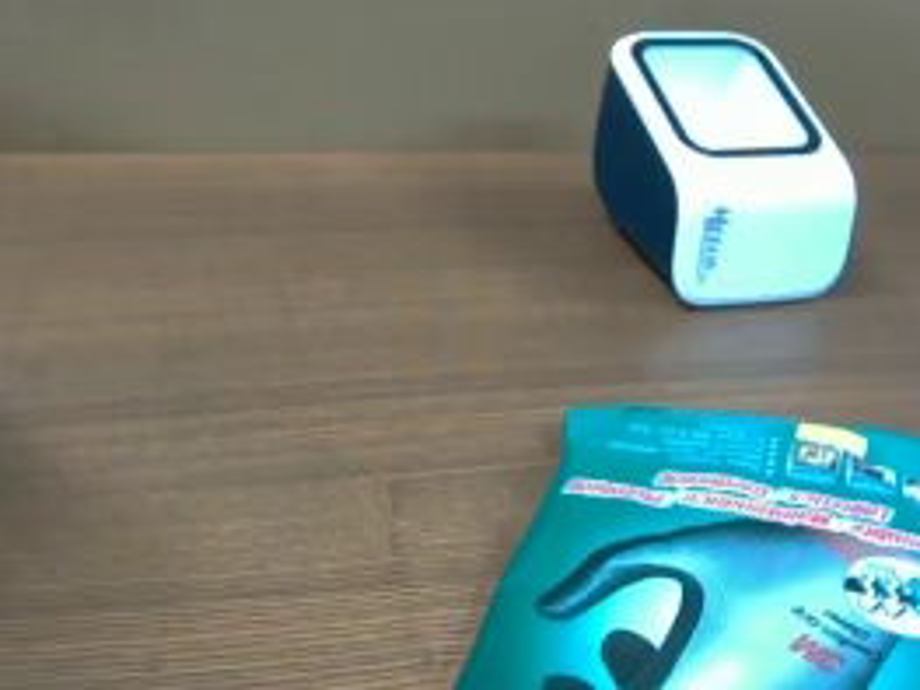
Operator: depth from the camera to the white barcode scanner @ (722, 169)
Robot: Depth: 47.9cm.
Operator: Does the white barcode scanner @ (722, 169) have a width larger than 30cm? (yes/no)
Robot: No
